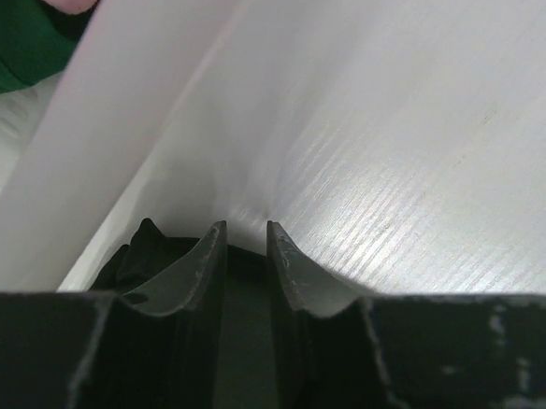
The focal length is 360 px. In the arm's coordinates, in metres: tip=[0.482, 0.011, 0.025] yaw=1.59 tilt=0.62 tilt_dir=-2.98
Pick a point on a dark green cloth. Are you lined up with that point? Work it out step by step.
Dark green cloth: pixel (13, 42)
Spot straight below the gripper: (245, 220)
Gap right in the image ≈ -0.078 m
Gap up in the image ≈ 0.073 m
Image right, in the arm's axes = (cos(yaw), sin(yaw)) = (cos(1.59), sin(1.59)) = (-0.019, 1.000)
Image up, in the arm's axes = (-sin(yaw), cos(yaw)) = (-1.000, -0.019)
Move = gap right × image right + gap up × image up = -0.078 × (-0.019, 1.000) + 0.073 × (-1.000, -0.019) = (-0.072, -0.079) m
Goal = tip + move = (0.482, 0.011) + (-0.072, -0.079) = (0.410, -0.068) m
Length of the move = √((-0.072)² + (-0.079)²) = 0.107 m
Lined up (within 0.02 m)? 0.107 ≥ 0.02, so no
